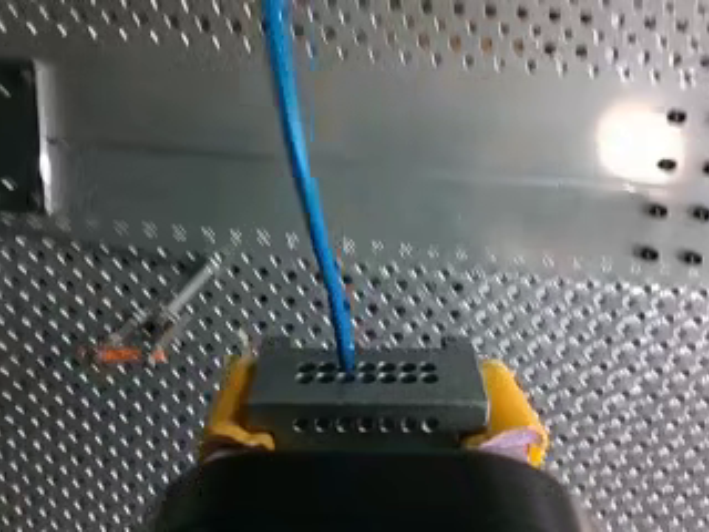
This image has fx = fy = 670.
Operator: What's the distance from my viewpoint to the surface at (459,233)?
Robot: Seen from the camera, the surface at (459,233) lies at a depth of 46.3 centimeters.
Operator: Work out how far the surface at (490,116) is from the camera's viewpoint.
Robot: The distance between the lens and the surface at (490,116) is 44.1 centimeters.
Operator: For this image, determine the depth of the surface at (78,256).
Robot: The distance from the camera to the surface at (78,256) is 47.7 centimeters.
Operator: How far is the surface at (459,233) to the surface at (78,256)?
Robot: Straight-line distance, the surface at (459,233) to the surface at (78,256): 27.0 centimeters.
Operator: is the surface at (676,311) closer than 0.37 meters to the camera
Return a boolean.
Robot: false
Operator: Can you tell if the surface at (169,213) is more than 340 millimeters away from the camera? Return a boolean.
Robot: true
